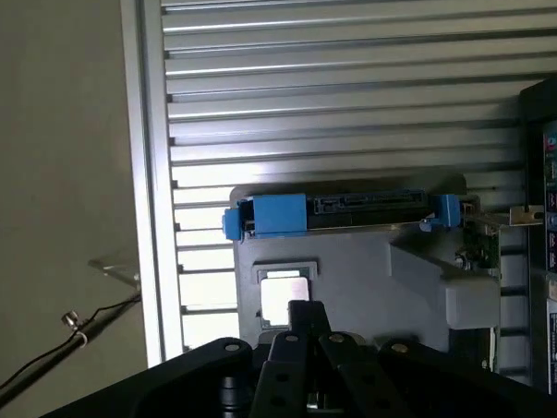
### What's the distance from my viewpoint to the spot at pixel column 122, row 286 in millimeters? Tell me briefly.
1198 mm from the camera.

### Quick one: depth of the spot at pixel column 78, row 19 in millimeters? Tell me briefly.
The camera is 1173 mm from the spot at pixel column 78, row 19.

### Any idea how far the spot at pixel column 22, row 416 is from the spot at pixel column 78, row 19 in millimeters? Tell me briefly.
Roughly 1363 mm.

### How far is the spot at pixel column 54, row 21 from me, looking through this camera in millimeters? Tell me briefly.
Looks like 1175 mm.

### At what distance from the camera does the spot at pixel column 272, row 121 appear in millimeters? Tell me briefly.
Roughly 336 mm.

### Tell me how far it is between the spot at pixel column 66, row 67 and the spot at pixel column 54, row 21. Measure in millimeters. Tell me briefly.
About 153 mm apart.

